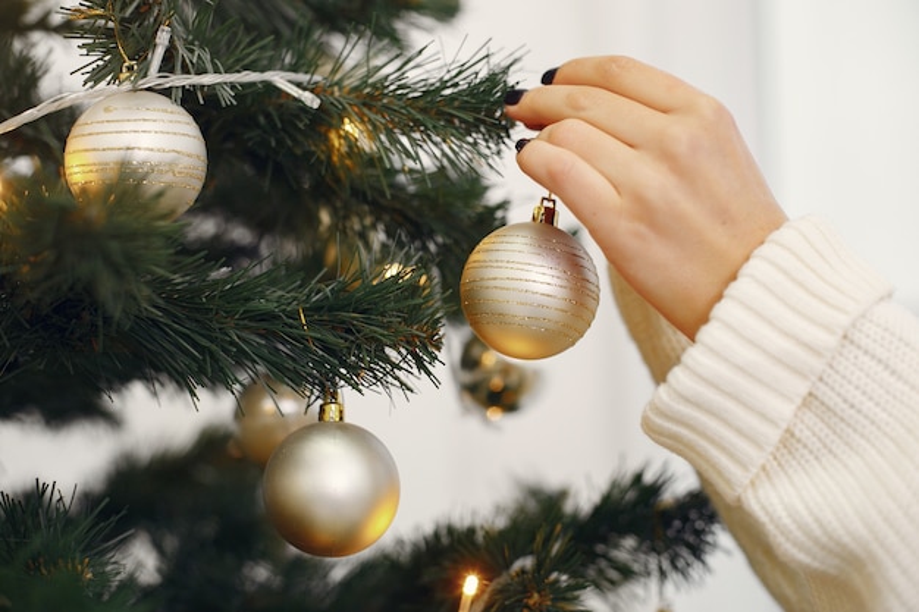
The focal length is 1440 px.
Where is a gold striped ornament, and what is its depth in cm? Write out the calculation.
Location: (530, 288)
Opposite edges: (516, 357), (549, 197)
Size in the image = √((549 - 516)² + (357 - 197)²) = 163 px
Real size ≈ 7.1 cm
Distance from the camera = focal length · real size / size in the image = 1440 · 7.1 / 163 = 62.7 cm
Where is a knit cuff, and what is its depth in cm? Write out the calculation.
Location: (762, 352)
Opposite edges: (689, 461), (838, 238)
Size in the image = √((838 - 689)² + (461 - 238)²) = 268 px
Real size ≈ 11.3 cm
Distance from the camera = focal length · real size / size in the image = 1440 · 11.3 / 268 = 60.7 cm
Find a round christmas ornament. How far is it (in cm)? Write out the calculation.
Location: (331, 486)
Opposite edges: (329, 555), (333, 394)
Size in the image = √((333 - 329)² + (555 - 394)²) = 161 px
Real size ≈ 7.0 cm
Distance from the camera = focal length · real size / size in the image = 1440 · 7.0 / 161 = 62.6 cm
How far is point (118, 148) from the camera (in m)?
0.549
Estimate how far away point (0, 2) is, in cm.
75.1
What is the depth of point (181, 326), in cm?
55.2
